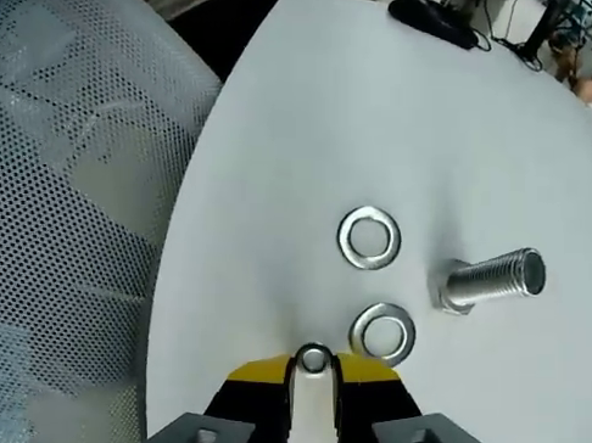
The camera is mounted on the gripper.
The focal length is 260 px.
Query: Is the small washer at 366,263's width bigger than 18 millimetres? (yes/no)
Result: yes
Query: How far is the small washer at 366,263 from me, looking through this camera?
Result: 0.136 metres
